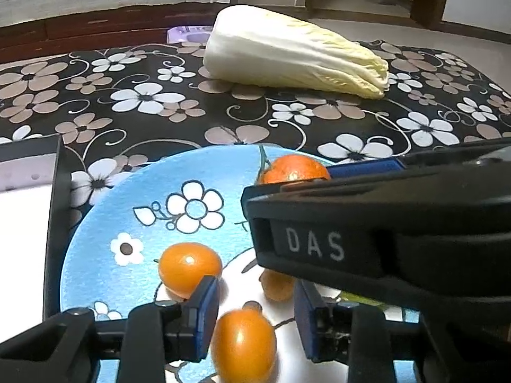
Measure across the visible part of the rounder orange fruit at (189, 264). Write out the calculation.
Physical size ≈ 3.2 cm
Opposite edges: (163, 284), (211, 248)
Apparent size = √((211 - 163)² + (284 - 248)²) = 60 px
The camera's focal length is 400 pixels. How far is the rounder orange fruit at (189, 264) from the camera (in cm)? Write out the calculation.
Depth = focal length × physical size / apparent size = 400 × 3.2 / 60 = 21.3 cm
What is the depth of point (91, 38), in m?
1.578
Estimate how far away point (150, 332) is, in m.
0.086
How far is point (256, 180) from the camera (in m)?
0.268
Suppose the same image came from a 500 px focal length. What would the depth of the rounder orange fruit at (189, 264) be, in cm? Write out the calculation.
Depth = focal length × physical size / apparent size = 500 × 3.2 / 60 = 26.7 cm
